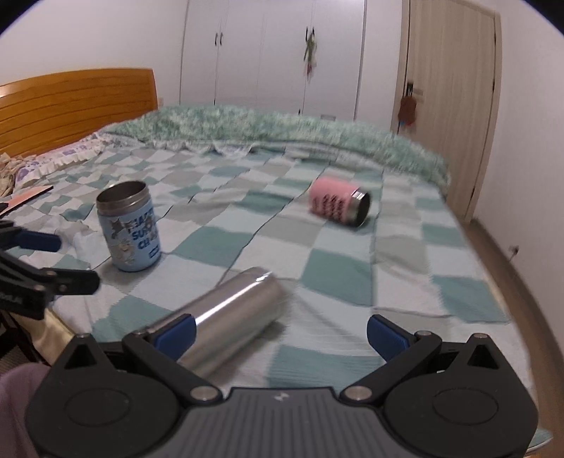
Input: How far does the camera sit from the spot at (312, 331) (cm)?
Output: Looks like 26.2cm.
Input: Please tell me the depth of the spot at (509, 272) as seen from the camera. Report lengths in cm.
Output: I'd estimate 130.0cm.
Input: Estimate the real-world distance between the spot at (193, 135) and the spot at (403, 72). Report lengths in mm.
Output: 1725mm
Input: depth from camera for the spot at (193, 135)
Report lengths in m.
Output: The spot at (193, 135) sits about 1.119m away.
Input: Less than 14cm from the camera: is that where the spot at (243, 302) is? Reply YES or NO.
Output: NO.
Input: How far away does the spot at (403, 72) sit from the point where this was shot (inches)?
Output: Depth: 62.1in.
